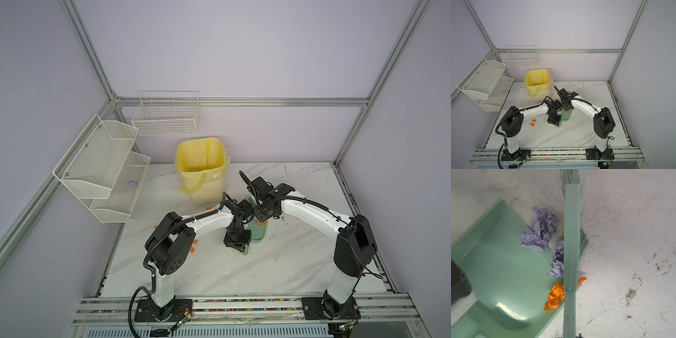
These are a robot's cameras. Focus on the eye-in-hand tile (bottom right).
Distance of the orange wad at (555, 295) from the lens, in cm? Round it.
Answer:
Around 19cm.
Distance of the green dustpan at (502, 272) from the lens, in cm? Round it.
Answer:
Around 19cm.
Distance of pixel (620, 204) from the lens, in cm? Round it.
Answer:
Around 21cm.
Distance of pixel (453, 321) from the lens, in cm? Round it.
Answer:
Around 11cm.
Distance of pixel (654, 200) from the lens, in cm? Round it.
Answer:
Around 21cm.
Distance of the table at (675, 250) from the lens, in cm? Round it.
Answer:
Around 23cm.
